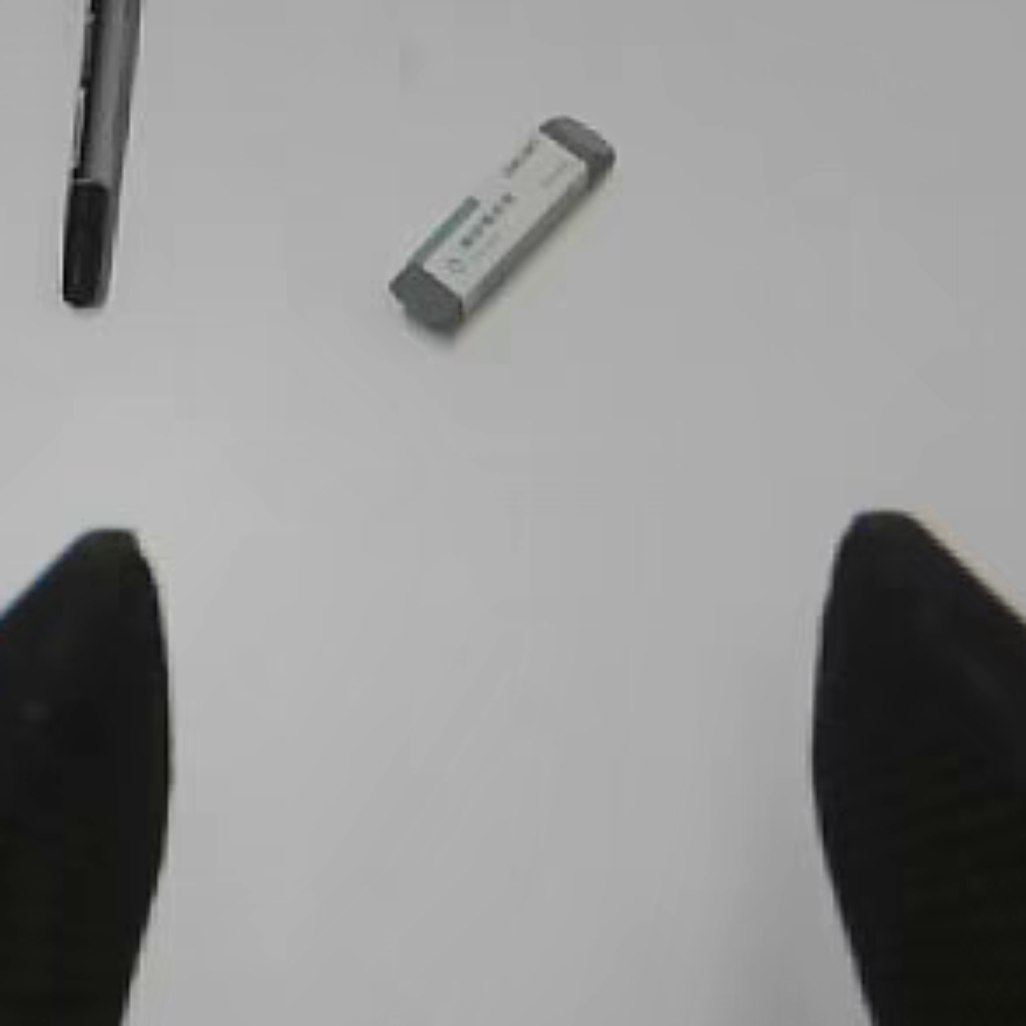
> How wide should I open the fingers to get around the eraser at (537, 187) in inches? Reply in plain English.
The real-world width of the eraser at (537, 187) is close to 0.7 inches.
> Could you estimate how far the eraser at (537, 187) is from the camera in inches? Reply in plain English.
The distance between the lens and the eraser at (537, 187) is 15.0 inches.
